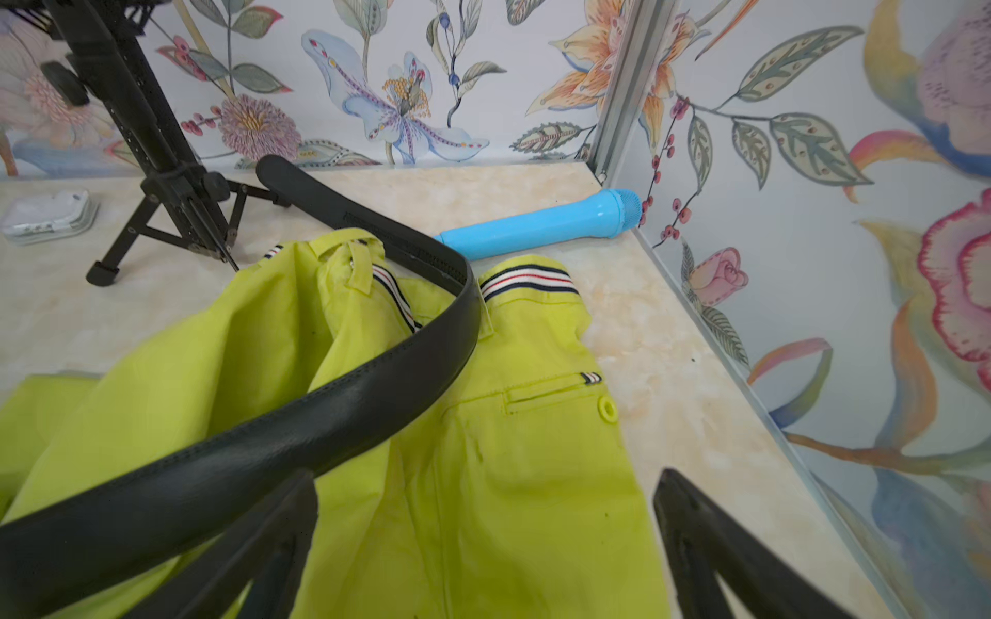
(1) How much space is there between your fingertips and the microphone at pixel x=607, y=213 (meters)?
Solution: 0.321 m
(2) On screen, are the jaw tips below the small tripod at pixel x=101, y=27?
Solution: yes
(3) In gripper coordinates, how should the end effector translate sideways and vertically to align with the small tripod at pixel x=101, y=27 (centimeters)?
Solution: left: 21.9 cm; up: 12.8 cm
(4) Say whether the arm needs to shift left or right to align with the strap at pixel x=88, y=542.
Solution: left
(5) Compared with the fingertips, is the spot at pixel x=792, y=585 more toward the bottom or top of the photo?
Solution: bottom
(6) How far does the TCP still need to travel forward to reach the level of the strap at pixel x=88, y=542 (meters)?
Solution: 0.006 m
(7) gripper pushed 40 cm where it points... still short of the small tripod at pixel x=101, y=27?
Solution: no
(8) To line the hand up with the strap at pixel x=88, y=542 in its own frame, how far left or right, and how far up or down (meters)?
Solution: left: 0.133 m; down: 0.033 m
